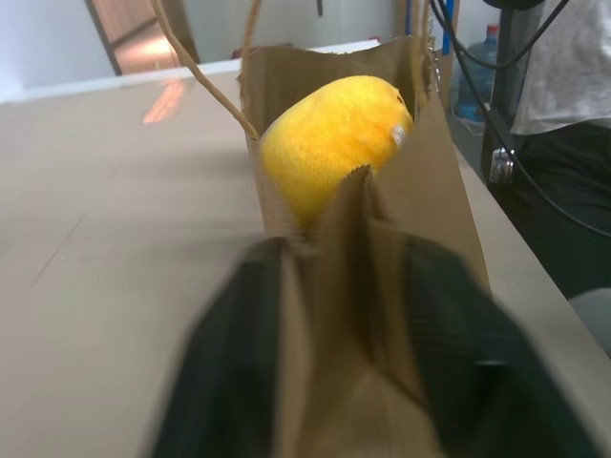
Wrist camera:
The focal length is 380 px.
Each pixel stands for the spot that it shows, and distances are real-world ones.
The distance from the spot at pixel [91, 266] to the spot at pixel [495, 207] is 33 centimeters.
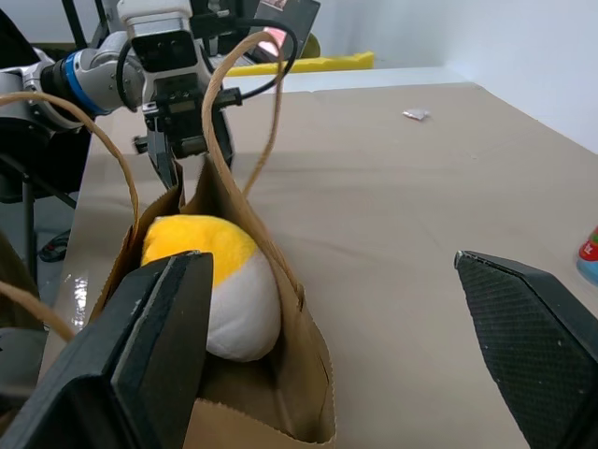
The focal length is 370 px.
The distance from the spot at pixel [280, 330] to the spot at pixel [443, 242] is 22 centimeters.
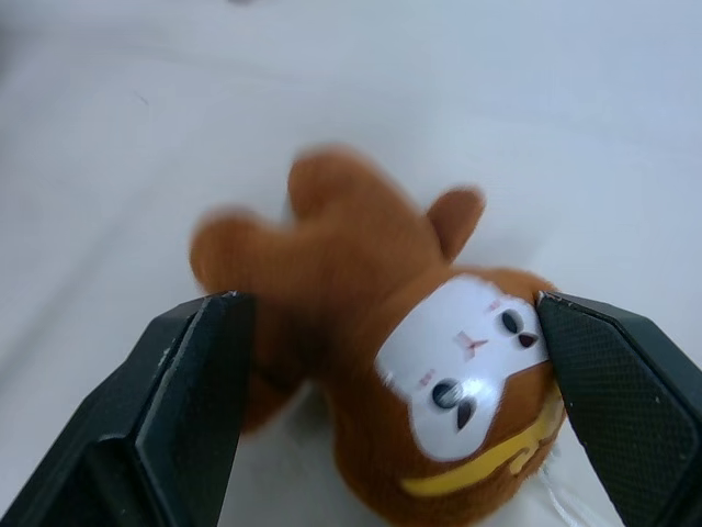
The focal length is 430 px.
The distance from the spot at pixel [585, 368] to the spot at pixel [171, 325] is 8 centimeters.
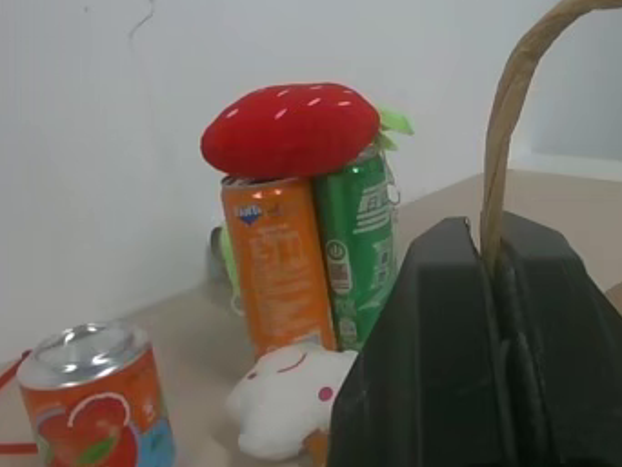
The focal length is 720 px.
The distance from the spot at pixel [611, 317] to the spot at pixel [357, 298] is 41 centimeters.
